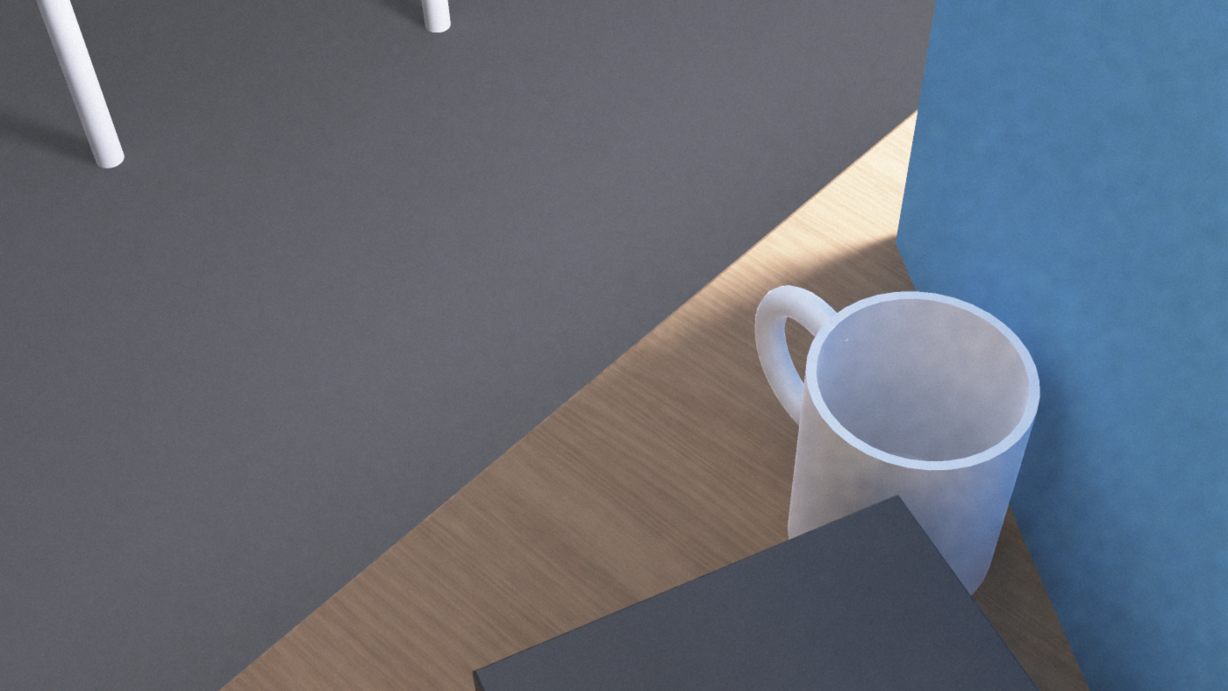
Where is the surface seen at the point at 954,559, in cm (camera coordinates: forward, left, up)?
(45.8, -10.1, -6.3)

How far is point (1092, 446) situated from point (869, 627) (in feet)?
0.33

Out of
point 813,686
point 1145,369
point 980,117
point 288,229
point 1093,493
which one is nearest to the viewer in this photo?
point 813,686

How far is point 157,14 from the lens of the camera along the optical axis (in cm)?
171.5

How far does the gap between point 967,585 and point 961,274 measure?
107 mm

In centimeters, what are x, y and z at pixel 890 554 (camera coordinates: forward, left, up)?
(39.1, -7.0, -5.3)

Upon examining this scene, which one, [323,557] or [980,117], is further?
[323,557]

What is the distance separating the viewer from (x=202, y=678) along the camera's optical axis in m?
1.18

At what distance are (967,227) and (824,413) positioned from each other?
109 mm

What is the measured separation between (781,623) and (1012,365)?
0.12m

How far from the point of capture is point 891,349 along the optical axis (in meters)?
0.48

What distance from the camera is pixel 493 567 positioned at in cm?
49.7

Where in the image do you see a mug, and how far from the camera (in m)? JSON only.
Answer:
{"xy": [906, 407], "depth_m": 0.500}

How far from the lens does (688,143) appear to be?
1.56 m

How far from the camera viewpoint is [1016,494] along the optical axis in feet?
1.64

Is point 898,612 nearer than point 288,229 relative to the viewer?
Yes

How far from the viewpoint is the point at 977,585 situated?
0.49m

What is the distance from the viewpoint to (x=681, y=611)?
0.38 meters
